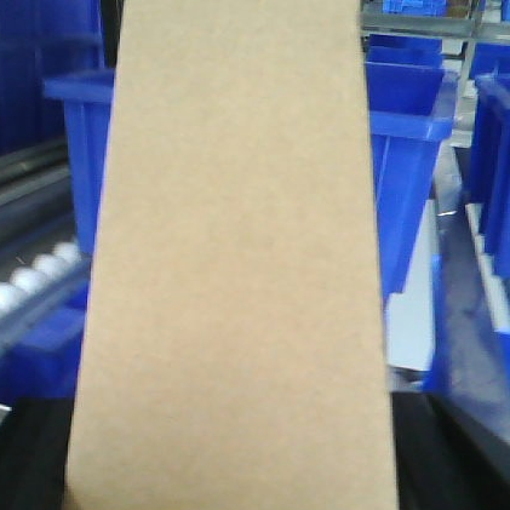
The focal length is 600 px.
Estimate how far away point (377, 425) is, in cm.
8.8
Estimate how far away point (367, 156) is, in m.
0.100
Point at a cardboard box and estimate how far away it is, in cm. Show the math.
Pixel: (238, 268)
Edge pixels: (91, 290), (379, 290)
Size in the image = 379 - 91 = 288 px
Physical size ~ 4.5 cm
Depth = focal length * physical size / size in the image = 600 * 4.5 / 288 = 9.4 cm
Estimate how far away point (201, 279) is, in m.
0.095
